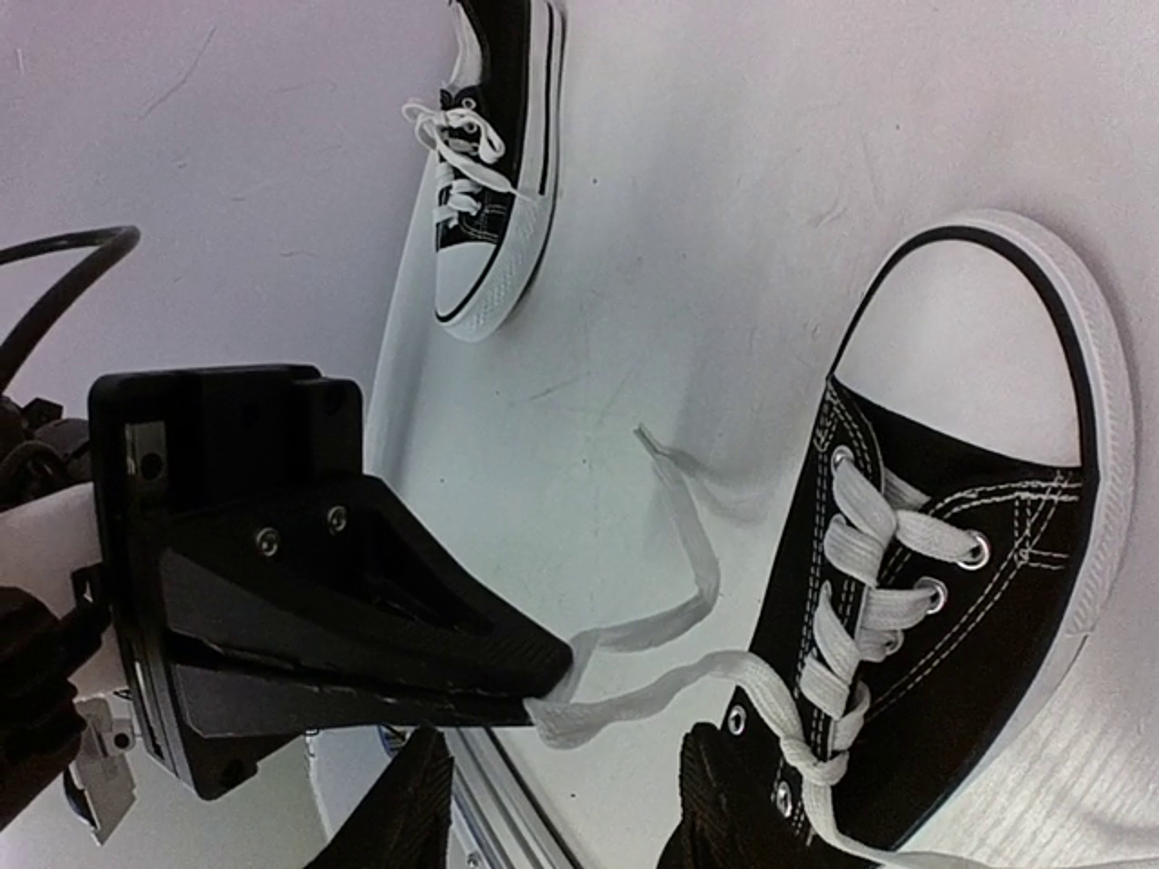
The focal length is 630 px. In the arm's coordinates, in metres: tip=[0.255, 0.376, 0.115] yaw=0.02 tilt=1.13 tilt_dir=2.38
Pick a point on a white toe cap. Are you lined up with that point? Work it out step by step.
White toe cap: at (955, 348)
Spot straight below the gripper: (580, 747)
Error right in the image ~ 0.038 m
Error up in the image ~ 0.074 m
Image right, in the arm's axes = (cos(yaw), sin(yaw)) = (cos(0.02), sin(0.02)) = (1.000, 0.020)
Image up, in the arm's axes = (-sin(yaw), cos(yaw)) = (-0.020, 1.000)
Move = error right * image right + error up * image up = 0.038 * (1.000, 0.020) + 0.074 * (-0.020, 1.000) = (0.037, 0.075) m
Target = tip + move = (0.255, 0.376) + (0.037, 0.075) = (0.292, 0.451) m
Length of the move = sqrt(0.037**2 + 0.075**2) = 0.084 m
Lined up (within 0.02 m)? 0.084 >= 0.02, so no
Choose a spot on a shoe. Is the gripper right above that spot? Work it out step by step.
Shoe: at (493, 136)
Spot straight below the gripper: (580, 747)
Error right in the image ~ -0.188 m
Error up in the image ~ 0.284 m
Image right, in the arm's axes = (cos(yaw), sin(yaw)) = (cos(0.02), sin(0.02)) = (1.000, 0.020)
Image up, in the arm's axes = (-sin(yaw), cos(yaw)) = (-0.020, 1.000)
Move = error right * image right + error up * image up = -0.188 * (1.000, 0.020) + 0.284 * (-0.020, 1.000) = (-0.194, 0.280) m
Target = tip + move = (0.255, 0.376) + (-0.194, 0.280) = (0.061, 0.656) m
Length of the move = sqrt((-0.194)**2 + 0.280**2) = 0.341 m
Lined up (within 0.02 m)? 0.341 >= 0.02, so no
